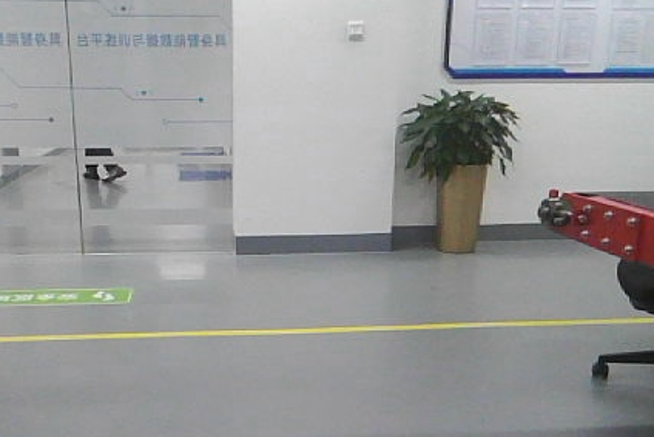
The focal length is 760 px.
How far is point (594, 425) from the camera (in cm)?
224.2
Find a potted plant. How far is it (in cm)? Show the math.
Position in the image: (461, 128)
Endpoints: (440, 249), (464, 91)
Size in the image = sqrt((464 - 440)^2 + (249 - 91)^2) = 160 px
Physical size ≈ 87.8 cm
Depth = focal length * physical size / size in the image = 760 * 87.8 / 160 = 417.1 cm
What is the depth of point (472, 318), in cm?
317.7
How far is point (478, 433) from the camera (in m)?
2.19
